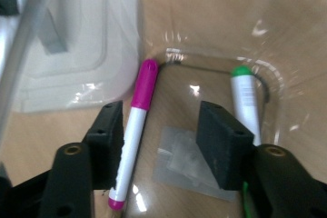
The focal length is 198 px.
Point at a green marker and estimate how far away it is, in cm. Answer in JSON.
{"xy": [245, 103], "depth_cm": 16.8}
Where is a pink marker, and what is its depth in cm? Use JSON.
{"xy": [136, 132], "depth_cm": 17.4}
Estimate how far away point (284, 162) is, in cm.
6.3
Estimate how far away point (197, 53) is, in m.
0.19
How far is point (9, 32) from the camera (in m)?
0.23
